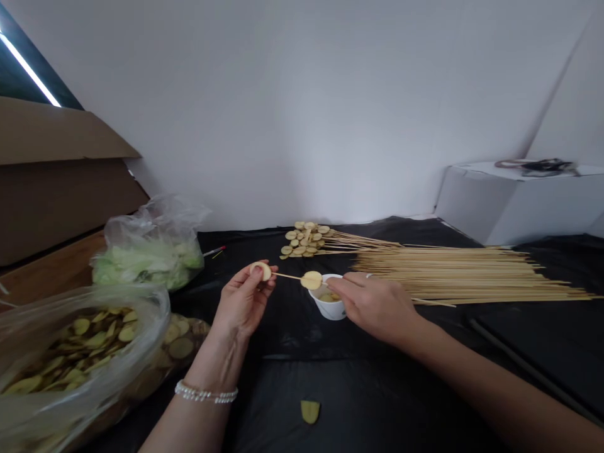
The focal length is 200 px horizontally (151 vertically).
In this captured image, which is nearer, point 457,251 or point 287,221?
point 457,251

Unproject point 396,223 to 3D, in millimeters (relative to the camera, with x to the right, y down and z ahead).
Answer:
(313, -13, 654)

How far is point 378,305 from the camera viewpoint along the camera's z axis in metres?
0.21

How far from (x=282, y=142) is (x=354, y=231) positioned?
44.6cm

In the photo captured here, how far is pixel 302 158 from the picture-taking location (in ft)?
2.11

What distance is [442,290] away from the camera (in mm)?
370

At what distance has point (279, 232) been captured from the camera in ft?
2.32

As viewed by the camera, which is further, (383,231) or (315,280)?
(383,231)

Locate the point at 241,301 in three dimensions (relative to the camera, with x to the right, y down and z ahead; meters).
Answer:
(-0.081, 0.133, 0.260)

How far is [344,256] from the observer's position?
1.693 feet

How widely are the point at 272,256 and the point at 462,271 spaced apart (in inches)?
17.70

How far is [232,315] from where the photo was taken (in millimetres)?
248

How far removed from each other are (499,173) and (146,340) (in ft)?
2.44

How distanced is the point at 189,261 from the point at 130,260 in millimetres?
122

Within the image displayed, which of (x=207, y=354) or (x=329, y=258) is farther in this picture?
(x=329, y=258)

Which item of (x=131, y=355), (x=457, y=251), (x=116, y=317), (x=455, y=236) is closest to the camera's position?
(x=131, y=355)

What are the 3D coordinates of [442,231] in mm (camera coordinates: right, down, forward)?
(424, 19, 590)

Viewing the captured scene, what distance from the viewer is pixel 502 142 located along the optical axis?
1.854 feet

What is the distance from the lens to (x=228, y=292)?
11.24 inches

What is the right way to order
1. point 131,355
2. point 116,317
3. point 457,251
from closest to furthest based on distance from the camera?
point 131,355 → point 116,317 → point 457,251

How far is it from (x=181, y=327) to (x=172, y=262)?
0.18 m

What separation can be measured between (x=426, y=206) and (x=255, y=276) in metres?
0.67

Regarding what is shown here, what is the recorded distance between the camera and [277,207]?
68.6 centimetres
